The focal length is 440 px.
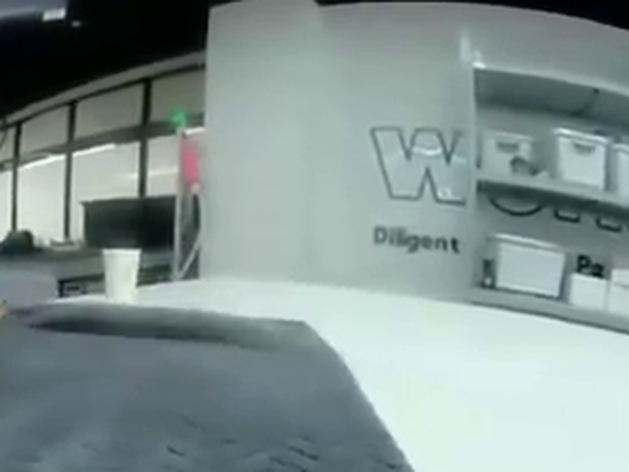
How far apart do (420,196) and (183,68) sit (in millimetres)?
2369

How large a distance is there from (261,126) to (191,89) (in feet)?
4.177

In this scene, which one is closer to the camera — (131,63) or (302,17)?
(302,17)

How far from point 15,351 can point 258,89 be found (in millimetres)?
2776

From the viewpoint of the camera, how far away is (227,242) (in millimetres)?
2897

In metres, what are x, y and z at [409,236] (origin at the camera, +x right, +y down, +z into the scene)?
(0.586, -0.019, 2.710)

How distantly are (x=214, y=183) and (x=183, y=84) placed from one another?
4.624 feet

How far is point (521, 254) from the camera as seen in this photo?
213.4cm

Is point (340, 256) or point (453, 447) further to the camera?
point (340, 256)

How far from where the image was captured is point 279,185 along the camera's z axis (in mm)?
2827

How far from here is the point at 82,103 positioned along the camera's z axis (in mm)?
4100

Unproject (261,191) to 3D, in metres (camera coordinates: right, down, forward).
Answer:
(-0.332, -0.286, 2.852)

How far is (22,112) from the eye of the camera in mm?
4211

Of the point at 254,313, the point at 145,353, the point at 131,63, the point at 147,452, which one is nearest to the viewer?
the point at 147,452

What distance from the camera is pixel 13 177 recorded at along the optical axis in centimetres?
440.1

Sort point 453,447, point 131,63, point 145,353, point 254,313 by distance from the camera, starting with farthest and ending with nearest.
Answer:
point 131,63, point 254,313, point 145,353, point 453,447

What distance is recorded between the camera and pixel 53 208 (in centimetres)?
420.3

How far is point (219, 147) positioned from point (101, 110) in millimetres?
1961

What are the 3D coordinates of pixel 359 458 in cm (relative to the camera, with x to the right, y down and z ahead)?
(2.5, 10.4, 19.4)

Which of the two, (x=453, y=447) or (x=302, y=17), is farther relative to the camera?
(x=302, y=17)

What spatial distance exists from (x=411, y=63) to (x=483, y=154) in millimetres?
928

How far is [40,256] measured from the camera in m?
2.190

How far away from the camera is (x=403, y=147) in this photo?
273.2 cm
